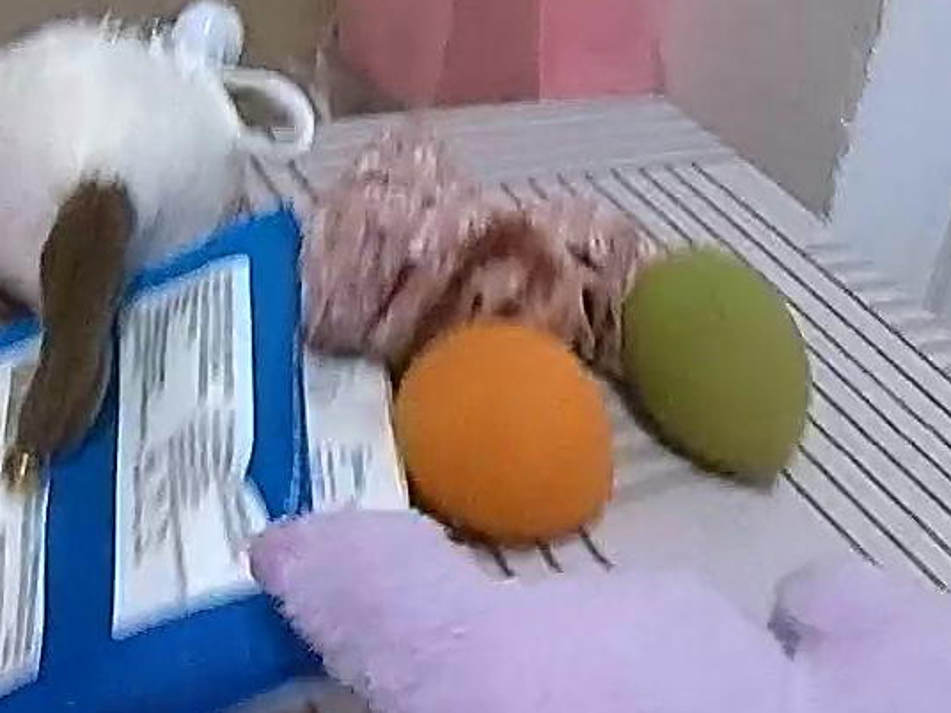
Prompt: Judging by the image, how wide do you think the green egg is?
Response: approx. 0.041 meters

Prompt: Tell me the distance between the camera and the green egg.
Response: approx. 0.289 meters

